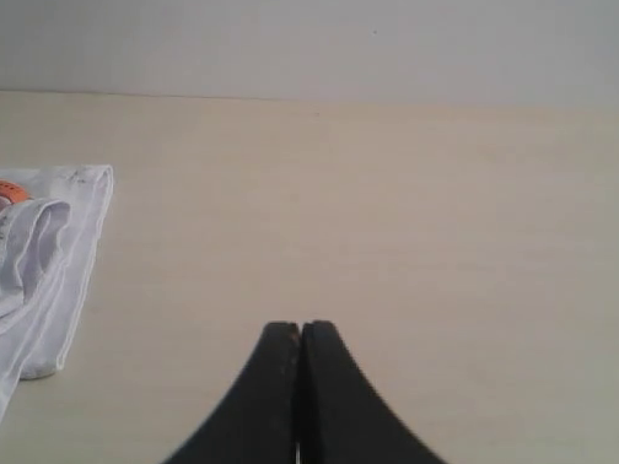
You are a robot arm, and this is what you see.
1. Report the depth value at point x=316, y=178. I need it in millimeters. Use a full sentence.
In camera coordinates, point x=316, y=178 has a depth of 526 mm.
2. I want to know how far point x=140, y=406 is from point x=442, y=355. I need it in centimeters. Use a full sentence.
The segment joining point x=140, y=406 and point x=442, y=355 has a length of 17.4 cm.
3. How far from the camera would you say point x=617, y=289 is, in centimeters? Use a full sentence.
Point x=617, y=289 is at a depth of 43.0 cm.
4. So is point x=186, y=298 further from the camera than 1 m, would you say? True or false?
false
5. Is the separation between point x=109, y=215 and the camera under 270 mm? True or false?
false
